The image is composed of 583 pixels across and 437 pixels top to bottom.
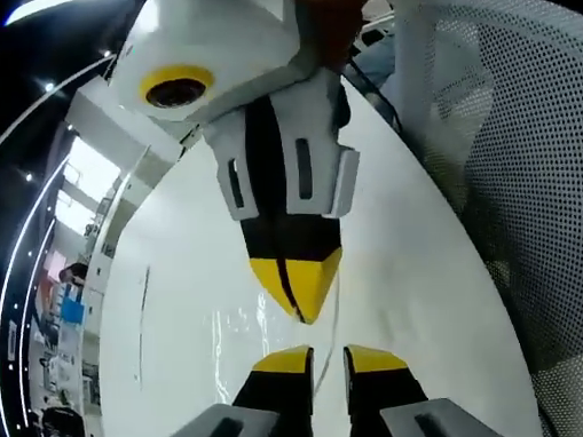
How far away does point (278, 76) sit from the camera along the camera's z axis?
0.266 feet

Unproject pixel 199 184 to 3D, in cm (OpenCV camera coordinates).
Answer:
(-21.5, -8.0, 53.6)

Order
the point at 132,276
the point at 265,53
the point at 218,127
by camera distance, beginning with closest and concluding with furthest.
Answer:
the point at 265,53 → the point at 218,127 → the point at 132,276

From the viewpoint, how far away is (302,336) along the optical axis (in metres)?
0.199

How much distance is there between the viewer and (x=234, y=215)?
139 millimetres

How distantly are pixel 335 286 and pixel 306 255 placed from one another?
102 millimetres

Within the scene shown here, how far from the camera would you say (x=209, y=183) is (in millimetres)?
502

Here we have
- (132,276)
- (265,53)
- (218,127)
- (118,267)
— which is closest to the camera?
(265,53)

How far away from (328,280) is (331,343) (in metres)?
0.092

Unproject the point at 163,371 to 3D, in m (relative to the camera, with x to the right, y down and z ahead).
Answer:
(-0.229, 0.248, 0.308)

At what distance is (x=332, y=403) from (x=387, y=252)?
0.449 ft

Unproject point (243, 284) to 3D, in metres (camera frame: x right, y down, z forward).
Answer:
(-0.059, 0.077, 0.280)

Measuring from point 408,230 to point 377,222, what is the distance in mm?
31

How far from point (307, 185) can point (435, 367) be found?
0.150m

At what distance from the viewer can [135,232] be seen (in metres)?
0.797

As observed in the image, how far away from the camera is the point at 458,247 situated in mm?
155

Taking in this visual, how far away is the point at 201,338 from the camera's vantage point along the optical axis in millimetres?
283

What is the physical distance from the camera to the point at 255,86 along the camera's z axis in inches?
3.41

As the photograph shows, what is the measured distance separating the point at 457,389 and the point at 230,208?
192mm

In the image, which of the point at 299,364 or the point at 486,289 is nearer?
the point at 299,364

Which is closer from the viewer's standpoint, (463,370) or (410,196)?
(463,370)

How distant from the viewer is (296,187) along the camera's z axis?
11.0cm

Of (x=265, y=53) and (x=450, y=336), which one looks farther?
(x=450, y=336)
